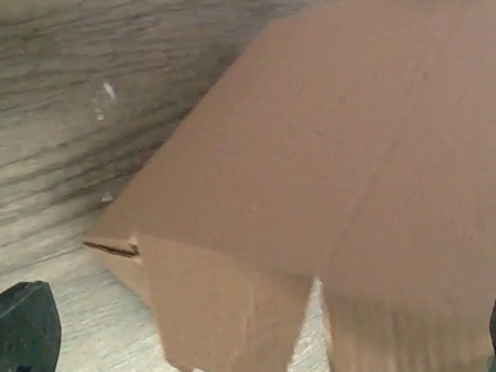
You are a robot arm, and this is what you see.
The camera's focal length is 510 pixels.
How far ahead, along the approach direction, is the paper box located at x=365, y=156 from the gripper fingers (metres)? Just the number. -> 0.082
